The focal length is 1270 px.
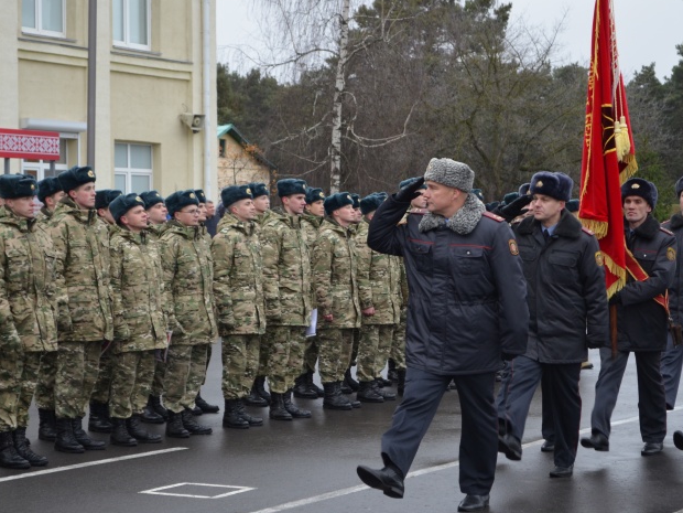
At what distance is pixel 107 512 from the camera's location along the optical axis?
7.75 metres

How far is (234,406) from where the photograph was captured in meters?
11.2

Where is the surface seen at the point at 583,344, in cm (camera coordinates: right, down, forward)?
(169, 61, 884)

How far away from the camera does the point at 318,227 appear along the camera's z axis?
513 inches

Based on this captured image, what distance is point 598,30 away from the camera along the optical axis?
34.9ft

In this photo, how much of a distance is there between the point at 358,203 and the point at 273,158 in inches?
887

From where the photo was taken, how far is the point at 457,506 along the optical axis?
7.84m

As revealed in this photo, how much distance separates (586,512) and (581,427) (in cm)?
364

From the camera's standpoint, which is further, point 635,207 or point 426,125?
point 426,125

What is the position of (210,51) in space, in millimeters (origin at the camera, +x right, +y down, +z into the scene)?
(-2982, -4681, 29085)

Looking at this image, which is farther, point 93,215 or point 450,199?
point 93,215

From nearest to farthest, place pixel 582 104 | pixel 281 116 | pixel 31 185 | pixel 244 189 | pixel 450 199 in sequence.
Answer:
1. pixel 450 199
2. pixel 31 185
3. pixel 244 189
4. pixel 281 116
5. pixel 582 104

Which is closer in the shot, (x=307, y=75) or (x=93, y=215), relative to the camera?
(x=93, y=215)

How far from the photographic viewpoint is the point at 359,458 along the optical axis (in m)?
9.62

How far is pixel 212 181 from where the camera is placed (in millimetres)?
29600

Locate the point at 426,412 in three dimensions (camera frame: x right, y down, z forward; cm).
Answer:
(52, 94, 766)

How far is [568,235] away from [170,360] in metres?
3.68

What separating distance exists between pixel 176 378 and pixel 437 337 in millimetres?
3625

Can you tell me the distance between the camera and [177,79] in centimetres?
2851

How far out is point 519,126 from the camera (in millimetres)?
40351

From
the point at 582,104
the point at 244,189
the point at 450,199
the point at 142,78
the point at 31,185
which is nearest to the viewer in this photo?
the point at 450,199

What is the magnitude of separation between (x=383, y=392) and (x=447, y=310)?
5933 millimetres

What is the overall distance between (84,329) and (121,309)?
1.39 ft
